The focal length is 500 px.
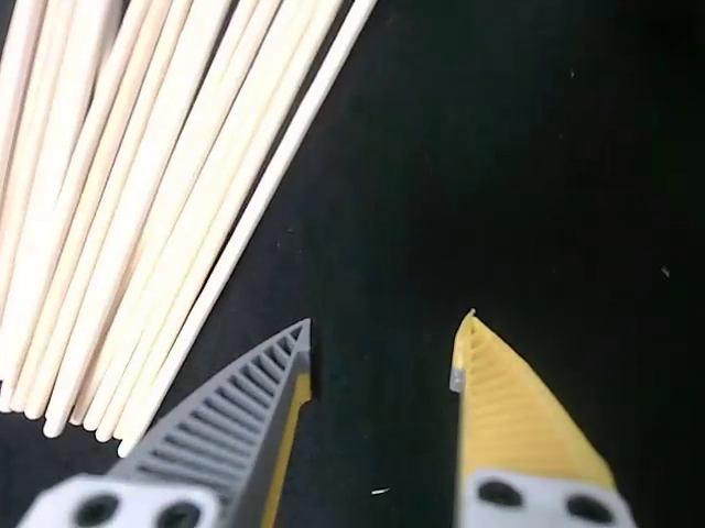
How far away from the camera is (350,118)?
165 millimetres

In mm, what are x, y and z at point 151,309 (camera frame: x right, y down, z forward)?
(-65, 18, 173)

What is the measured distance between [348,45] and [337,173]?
0.04m

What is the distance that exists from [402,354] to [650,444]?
0.09m

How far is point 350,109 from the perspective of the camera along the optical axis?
164 mm

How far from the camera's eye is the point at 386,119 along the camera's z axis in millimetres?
164

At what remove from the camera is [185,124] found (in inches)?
6.60

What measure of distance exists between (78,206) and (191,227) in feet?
0.13

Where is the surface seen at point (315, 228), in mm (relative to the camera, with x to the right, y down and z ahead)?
(-8, -10, 169)

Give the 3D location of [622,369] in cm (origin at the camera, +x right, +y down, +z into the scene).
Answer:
(9.3, 3.7, 16.4)

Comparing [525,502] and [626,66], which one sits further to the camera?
[626,66]

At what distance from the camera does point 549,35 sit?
158mm

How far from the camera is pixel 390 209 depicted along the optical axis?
166mm

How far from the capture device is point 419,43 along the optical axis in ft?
0.53

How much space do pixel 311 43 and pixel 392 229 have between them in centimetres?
6.5

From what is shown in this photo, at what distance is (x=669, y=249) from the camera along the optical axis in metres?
0.16

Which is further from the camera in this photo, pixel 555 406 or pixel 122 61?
pixel 122 61

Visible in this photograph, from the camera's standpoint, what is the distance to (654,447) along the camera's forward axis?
0.17 meters

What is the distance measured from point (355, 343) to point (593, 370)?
79 millimetres

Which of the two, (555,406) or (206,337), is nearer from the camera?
(555,406)

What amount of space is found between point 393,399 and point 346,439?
2.2cm
